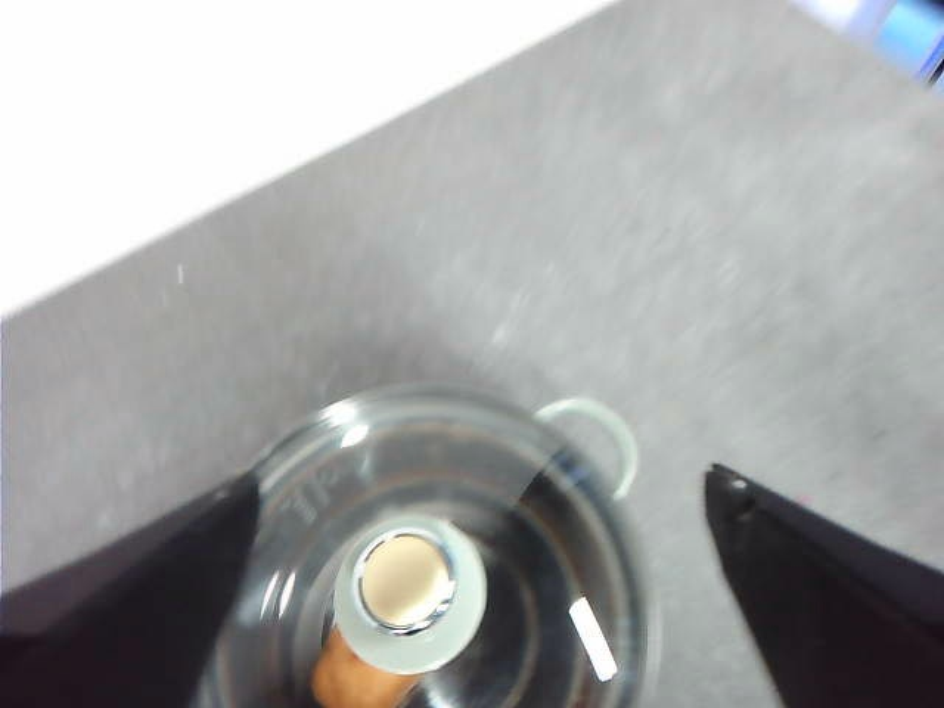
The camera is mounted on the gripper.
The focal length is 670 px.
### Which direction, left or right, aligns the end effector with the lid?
That's right.

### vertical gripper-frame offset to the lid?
Estimate: 21.1 cm down.

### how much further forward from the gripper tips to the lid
Roughly 21.2 cm ahead of the tips.

